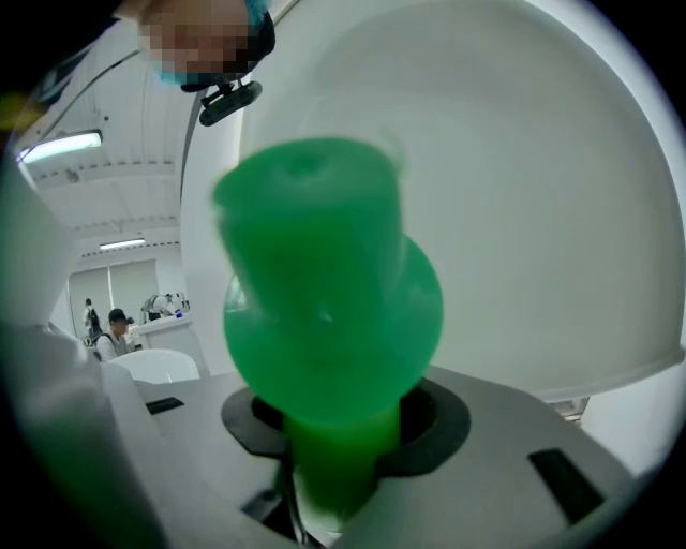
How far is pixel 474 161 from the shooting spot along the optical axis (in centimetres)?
10.1

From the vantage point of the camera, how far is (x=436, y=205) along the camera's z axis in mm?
132

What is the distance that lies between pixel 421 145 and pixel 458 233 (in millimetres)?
93

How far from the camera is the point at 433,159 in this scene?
4.84 inches

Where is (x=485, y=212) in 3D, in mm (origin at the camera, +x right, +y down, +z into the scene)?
(121, -52, 108)

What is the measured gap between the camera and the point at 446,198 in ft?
0.41

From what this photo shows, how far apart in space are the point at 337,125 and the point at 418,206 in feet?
0.54

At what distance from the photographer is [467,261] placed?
12.5 centimetres

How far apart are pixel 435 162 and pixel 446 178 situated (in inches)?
0.75

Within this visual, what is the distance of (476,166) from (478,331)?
152 mm

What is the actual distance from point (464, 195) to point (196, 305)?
57.9 centimetres

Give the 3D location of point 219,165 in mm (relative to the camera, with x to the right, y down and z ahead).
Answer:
(-416, -362, 405)

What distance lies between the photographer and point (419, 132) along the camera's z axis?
12.3cm

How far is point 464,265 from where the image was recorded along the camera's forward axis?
0.419 ft

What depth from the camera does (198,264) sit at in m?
0.36

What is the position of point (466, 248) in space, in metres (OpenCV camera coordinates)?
(0.110, -0.023, 0.124)

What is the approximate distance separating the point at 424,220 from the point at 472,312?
100mm

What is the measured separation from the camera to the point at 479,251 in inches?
4.62
